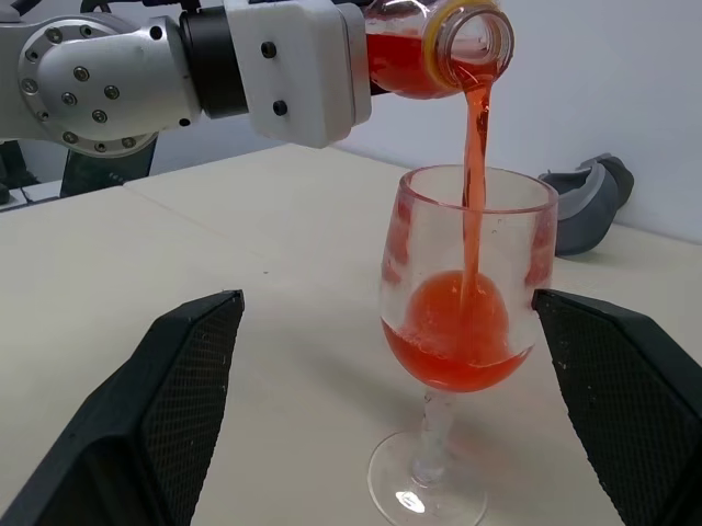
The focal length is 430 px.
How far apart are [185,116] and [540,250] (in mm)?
164

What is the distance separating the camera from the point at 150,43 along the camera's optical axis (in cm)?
18.1

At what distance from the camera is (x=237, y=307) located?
0.10m

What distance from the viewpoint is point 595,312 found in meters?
0.08

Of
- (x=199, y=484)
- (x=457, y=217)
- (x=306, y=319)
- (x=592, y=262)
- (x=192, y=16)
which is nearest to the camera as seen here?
(x=199, y=484)

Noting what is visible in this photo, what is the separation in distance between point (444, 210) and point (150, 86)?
0.14 metres

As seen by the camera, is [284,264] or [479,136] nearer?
[479,136]

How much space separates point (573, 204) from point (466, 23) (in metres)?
0.35

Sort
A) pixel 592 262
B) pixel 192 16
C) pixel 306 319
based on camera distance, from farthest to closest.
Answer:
pixel 592 262, pixel 306 319, pixel 192 16

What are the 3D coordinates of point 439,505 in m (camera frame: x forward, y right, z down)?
(0.221, 0.049, 0.125)

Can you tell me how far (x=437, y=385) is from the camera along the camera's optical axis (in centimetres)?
18.4

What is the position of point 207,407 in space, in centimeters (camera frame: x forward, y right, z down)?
(7.8, -2.5, 2.6)

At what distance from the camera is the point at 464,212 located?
0.493 feet

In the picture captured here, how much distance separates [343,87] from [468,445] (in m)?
0.21

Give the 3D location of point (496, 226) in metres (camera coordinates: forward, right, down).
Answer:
(0.150, 0.053, -0.013)

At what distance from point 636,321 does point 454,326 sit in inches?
3.61

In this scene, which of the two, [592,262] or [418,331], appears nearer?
[418,331]

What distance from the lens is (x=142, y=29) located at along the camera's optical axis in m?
0.18

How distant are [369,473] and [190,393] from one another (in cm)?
19.3

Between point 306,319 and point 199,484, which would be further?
point 306,319

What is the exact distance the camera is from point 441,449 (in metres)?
0.25

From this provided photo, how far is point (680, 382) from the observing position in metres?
0.06

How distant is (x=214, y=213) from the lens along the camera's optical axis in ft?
1.79
